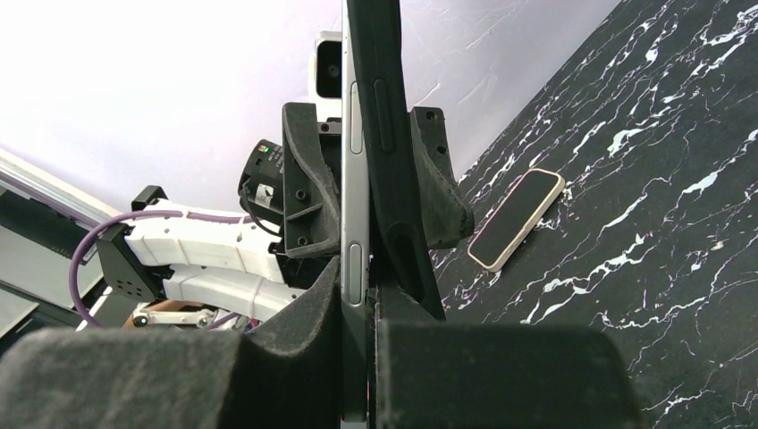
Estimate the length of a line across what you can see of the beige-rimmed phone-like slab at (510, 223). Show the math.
True size ≈ 15.4 cm
Edge pixels: (479, 263), (551, 172)
Size in pixels = sqrt((551 - 479)^2 + (263 - 172)^2) = 116 px
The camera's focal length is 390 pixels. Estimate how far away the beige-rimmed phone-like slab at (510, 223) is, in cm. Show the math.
Depth = focal length * true size / size in pixels = 390 * 15.4 / 116 = 51.8 cm
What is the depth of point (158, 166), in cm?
69.9
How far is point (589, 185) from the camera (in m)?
0.448
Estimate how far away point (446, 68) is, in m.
0.674
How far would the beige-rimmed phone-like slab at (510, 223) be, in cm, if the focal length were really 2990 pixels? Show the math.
Depth = focal length * true size / size in pixels = 2990 * 15.4 / 116 = 396.9 cm
